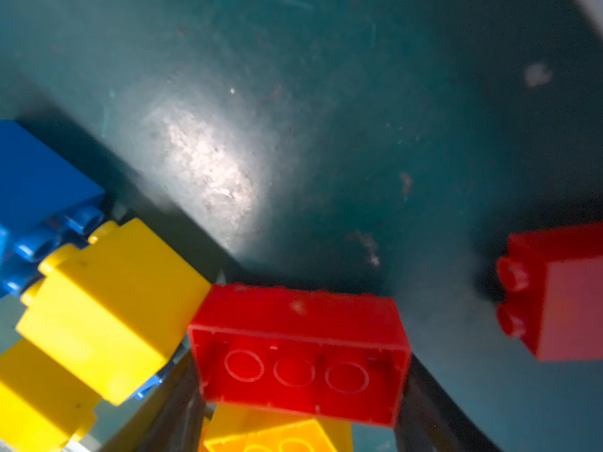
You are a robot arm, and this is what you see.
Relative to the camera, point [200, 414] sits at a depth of 76 millimetres.
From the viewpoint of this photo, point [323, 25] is 65 millimetres away.
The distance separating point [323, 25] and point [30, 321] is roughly 115 millimetres.
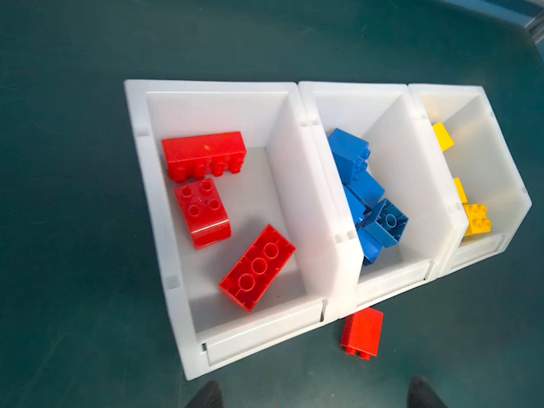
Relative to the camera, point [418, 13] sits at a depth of 443 millimetres.
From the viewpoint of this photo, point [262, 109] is 244 millimetres away.
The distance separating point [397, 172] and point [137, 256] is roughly 247 millimetres.
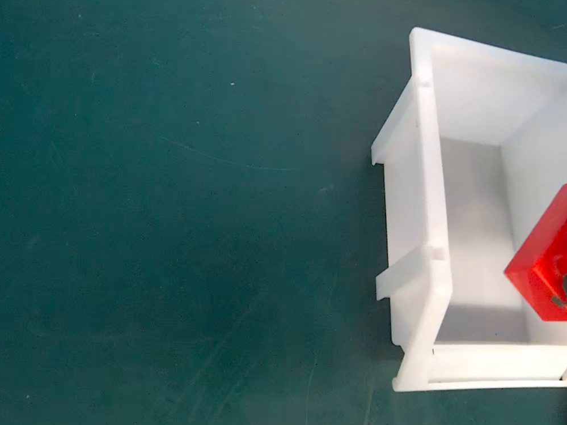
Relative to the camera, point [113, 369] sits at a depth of 208 millimetres.
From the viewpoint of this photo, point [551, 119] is 223 millimetres away.
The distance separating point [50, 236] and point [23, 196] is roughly 26 millimetres.
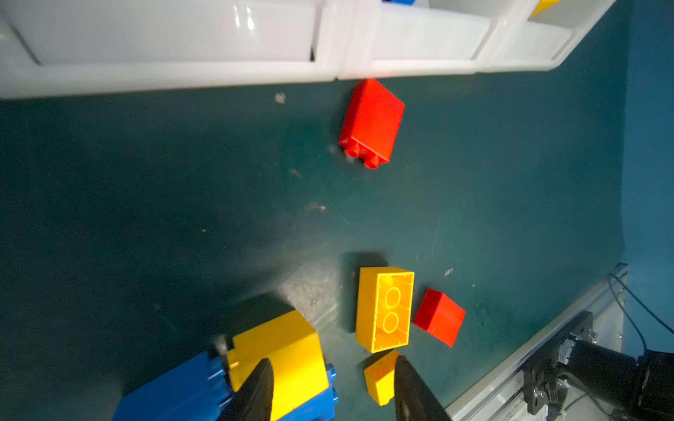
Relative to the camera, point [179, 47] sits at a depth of 78 millimetres.
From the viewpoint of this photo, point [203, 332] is 123 millimetres away.
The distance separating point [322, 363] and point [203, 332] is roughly 63 millimetres.
